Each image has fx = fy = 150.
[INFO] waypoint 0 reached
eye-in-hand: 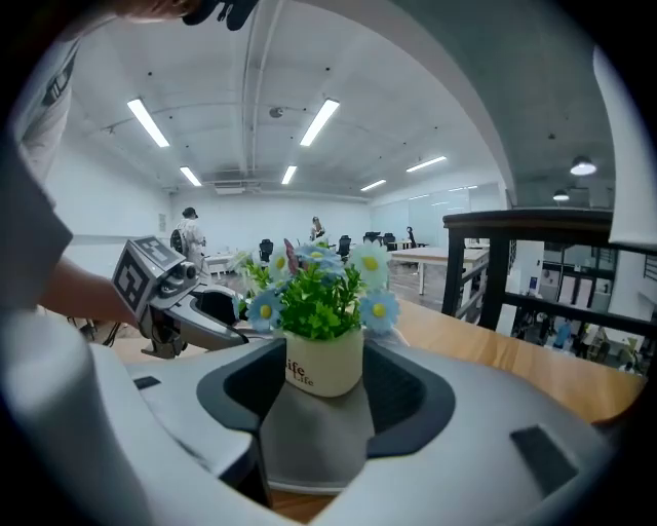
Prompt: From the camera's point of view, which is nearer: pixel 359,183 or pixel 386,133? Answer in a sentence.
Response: Pixel 386,133 is nearer.

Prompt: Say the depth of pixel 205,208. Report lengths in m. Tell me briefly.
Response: 4.3 meters, roughly.

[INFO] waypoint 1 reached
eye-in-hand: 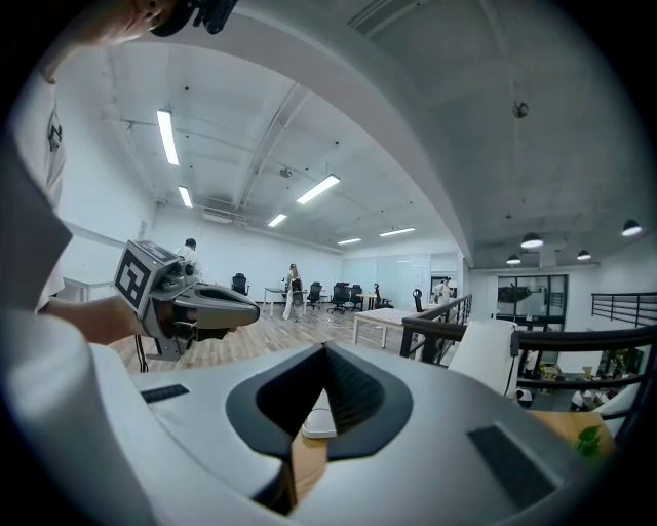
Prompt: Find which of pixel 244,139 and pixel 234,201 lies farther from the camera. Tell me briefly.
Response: pixel 234,201

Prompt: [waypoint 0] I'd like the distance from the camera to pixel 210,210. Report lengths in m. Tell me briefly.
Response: 4.4 meters.

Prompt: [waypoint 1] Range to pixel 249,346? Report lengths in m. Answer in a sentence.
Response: It's 2.1 meters away.

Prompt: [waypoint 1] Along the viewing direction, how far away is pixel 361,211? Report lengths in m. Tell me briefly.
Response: 4.9 meters, roughly.

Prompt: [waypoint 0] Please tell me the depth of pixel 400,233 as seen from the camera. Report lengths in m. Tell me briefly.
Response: 4.9 meters.

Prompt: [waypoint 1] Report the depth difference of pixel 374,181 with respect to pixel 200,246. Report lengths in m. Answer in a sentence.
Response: Depth difference is -1.0 meters.

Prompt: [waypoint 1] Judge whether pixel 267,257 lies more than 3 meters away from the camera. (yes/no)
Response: yes

